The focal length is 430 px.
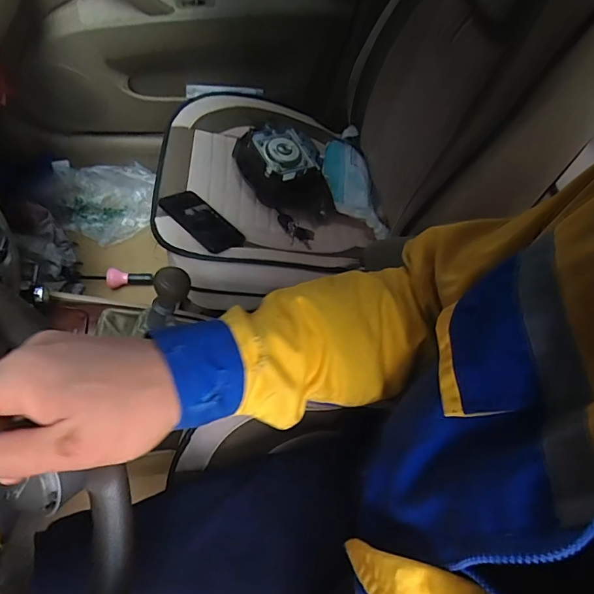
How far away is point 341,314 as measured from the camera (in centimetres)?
32.3

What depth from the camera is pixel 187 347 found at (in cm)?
26.2

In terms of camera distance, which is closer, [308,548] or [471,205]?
[308,548]

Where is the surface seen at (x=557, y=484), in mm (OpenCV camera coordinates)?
(112, 80, 185)

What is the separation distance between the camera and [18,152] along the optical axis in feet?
3.533

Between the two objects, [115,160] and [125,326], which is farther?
[115,160]

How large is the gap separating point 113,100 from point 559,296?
1124mm

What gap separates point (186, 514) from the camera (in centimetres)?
45.5

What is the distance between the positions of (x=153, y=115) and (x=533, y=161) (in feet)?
2.880

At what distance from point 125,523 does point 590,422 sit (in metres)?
0.340

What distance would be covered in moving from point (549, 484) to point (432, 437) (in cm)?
7.3

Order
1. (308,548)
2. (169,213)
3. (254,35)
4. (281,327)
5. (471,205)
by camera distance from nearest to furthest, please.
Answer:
(281,327) → (308,548) → (471,205) → (169,213) → (254,35)

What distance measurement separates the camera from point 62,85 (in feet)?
3.352

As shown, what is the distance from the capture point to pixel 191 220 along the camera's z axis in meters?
0.774

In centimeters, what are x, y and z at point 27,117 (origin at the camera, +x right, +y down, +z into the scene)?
(-66.6, -44.5, 106.7)

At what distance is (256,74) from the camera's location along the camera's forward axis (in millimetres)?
1022

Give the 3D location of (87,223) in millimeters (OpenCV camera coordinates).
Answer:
(-552, -193, 1133)

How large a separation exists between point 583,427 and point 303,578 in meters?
0.339

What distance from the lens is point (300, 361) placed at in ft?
0.980

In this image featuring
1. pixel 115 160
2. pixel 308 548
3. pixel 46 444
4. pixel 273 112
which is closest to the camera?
pixel 46 444

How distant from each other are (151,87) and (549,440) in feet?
3.848

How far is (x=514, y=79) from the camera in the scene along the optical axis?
0.582 metres

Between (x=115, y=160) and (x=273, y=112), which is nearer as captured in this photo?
(x=273, y=112)
